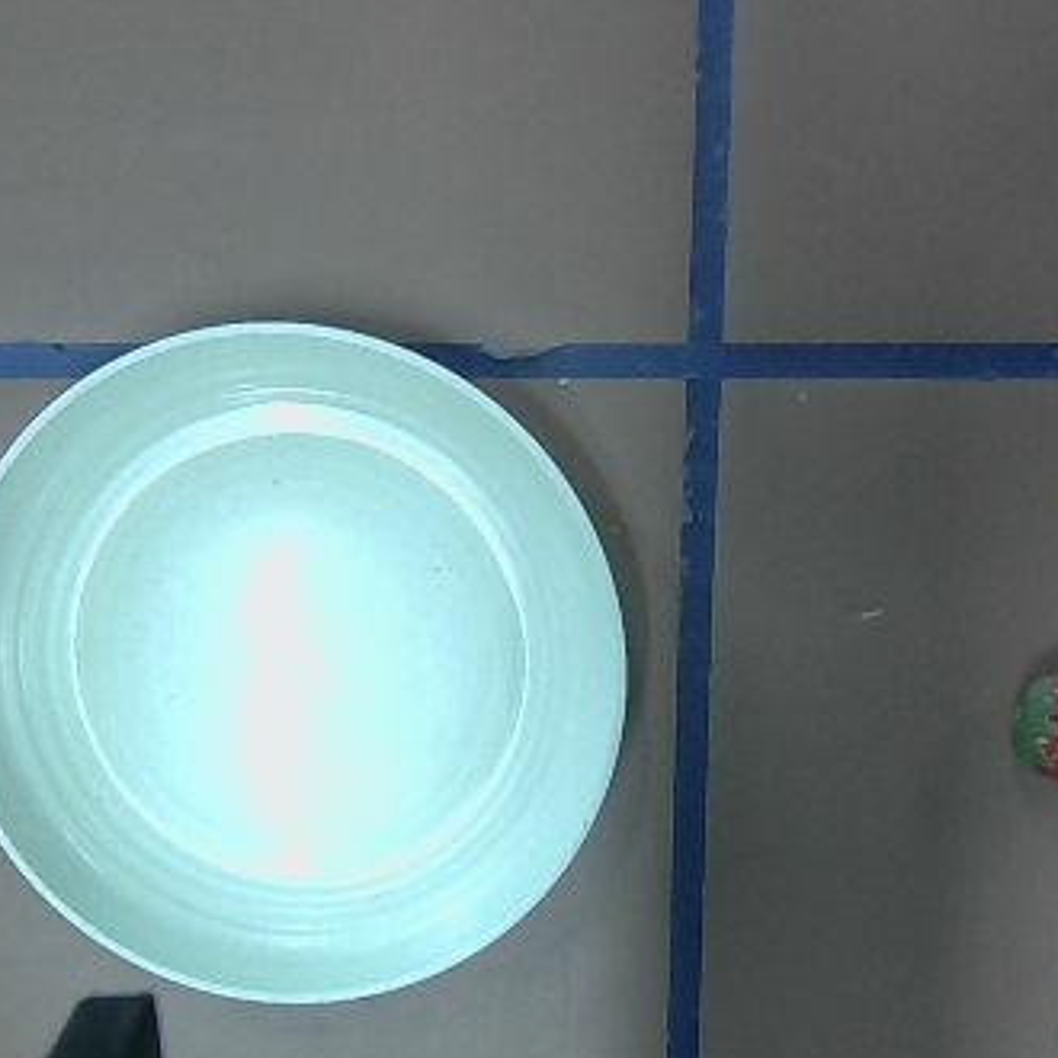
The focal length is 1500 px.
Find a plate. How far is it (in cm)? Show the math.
Pixel: (290, 655)
Opposite edges: (283, 325), (283, 998)
Size in the image = 998 - 325 = 673 px
True size ≈ 19.6 cm
Distance from the camera = focal length * true size / size in the image = 1500 * 19.6 / 673 = 43.7 cm
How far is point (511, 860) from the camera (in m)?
0.44
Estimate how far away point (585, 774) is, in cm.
43.3
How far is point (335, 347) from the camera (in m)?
0.41
